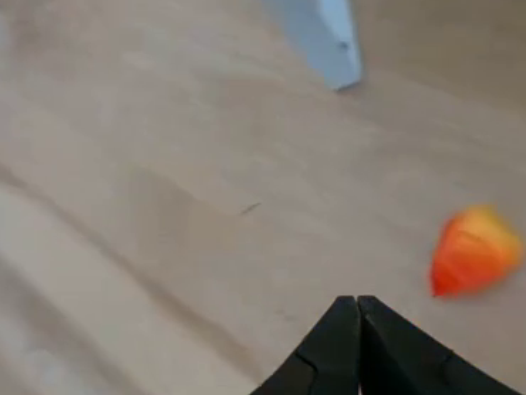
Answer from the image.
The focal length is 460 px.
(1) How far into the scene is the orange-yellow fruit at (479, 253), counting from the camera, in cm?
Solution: 15.3 cm.
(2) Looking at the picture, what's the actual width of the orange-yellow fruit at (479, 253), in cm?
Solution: 3.1 cm.
